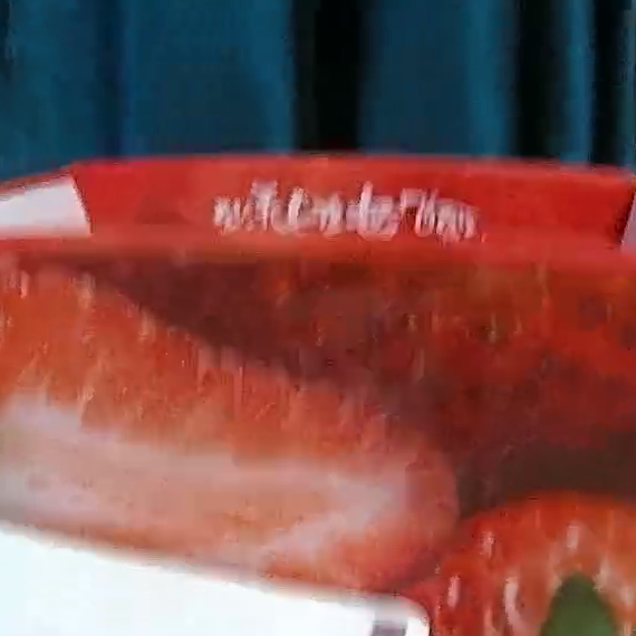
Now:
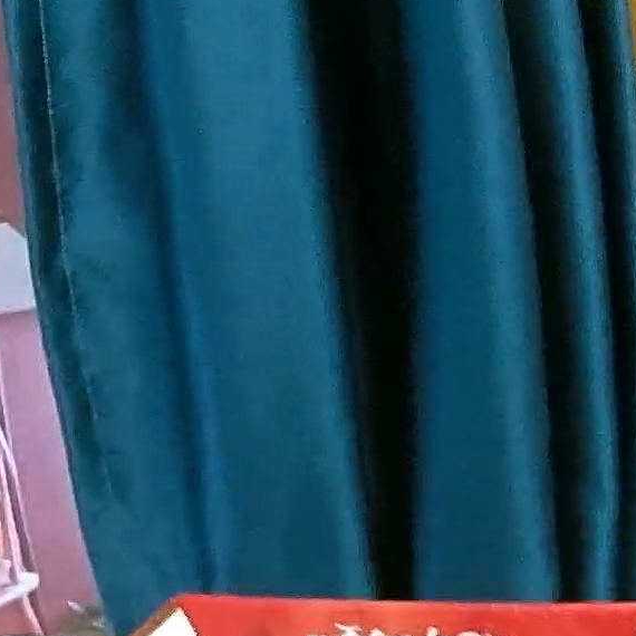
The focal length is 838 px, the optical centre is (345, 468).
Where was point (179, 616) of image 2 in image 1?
[67, 189]
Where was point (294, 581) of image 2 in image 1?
hidden
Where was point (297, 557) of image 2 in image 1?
hidden
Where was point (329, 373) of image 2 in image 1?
out of view
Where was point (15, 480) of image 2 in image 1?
out of view
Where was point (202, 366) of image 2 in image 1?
out of view
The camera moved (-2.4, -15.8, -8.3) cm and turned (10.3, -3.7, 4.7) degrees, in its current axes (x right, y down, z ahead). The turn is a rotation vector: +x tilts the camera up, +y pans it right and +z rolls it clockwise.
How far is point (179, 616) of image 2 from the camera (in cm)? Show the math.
In image 1: (67, 189)
Lens distortion: too large to triangulate
Depth ≈ 53.1 cm
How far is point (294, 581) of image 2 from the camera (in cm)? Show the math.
In image 1: hidden, so can't triangulate
Depth ≈ 66.6 cm
